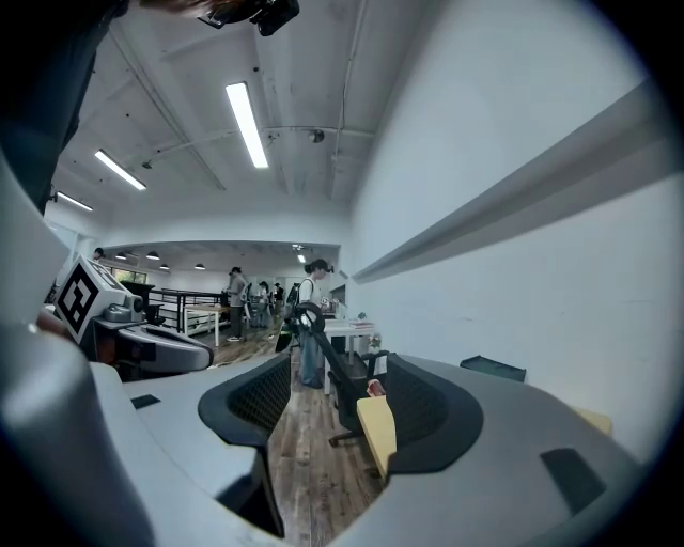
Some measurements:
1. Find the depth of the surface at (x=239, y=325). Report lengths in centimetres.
275.7 centimetres.
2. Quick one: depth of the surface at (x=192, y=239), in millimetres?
2454 millimetres.
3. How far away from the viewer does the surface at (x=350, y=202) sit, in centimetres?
299.1 centimetres.
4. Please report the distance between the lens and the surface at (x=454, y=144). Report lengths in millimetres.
568 millimetres.
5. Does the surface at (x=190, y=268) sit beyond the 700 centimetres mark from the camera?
No.
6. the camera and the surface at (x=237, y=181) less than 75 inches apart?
No.
